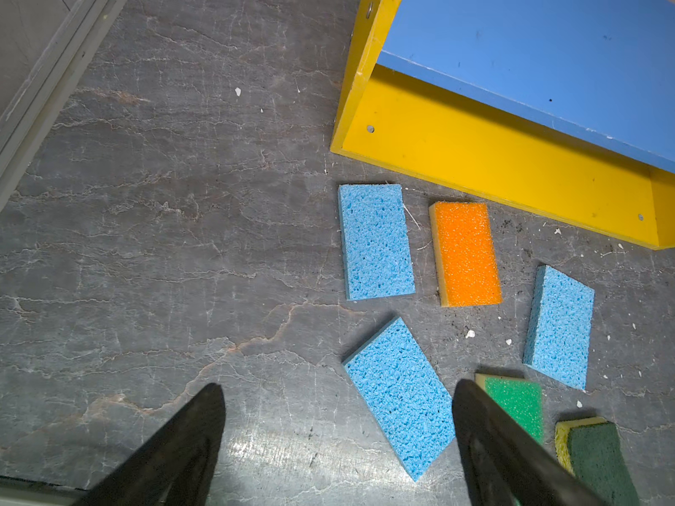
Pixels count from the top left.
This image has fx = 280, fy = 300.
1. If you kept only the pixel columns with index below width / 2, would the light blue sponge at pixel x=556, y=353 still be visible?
no
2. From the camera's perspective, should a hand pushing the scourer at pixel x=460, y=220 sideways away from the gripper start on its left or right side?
left
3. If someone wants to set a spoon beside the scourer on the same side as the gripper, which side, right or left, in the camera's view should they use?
left
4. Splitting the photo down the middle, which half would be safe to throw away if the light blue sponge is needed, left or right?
left
